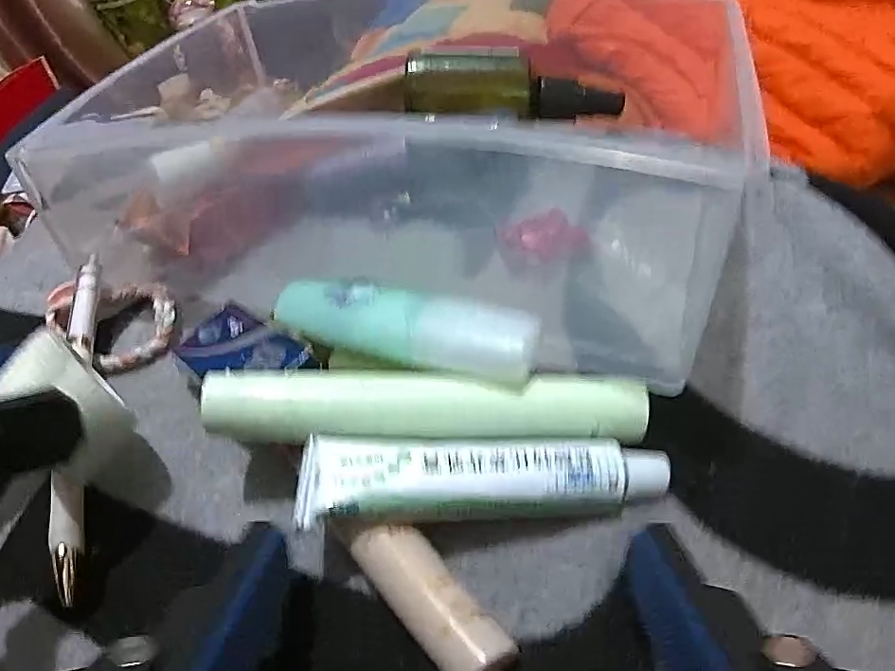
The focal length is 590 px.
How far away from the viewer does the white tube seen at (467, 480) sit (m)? I'd estimate 0.121 m.
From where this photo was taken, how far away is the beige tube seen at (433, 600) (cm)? Around 11.0 cm.
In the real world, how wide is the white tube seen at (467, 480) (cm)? Something like 1.7 cm.
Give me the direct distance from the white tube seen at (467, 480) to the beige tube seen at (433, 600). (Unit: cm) Just about 2.6 cm.
